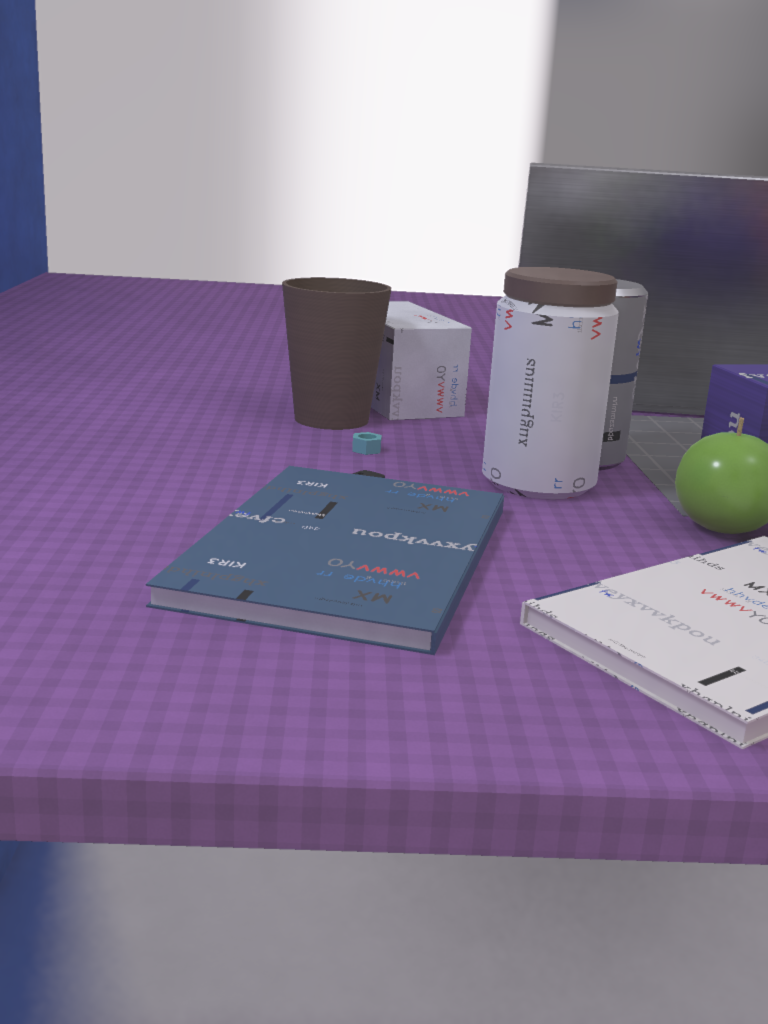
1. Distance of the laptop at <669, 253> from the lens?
From where the picture was taken, the laptop at <669, 253> is about 816 mm away.
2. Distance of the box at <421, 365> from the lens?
From where the picture was taken, the box at <421, 365> is about 817 mm away.
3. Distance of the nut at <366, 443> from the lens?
From where the picture was taken, the nut at <366, 443> is about 731 mm away.
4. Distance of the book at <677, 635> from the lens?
From where the picture was taken, the book at <677, 635> is about 463 mm away.
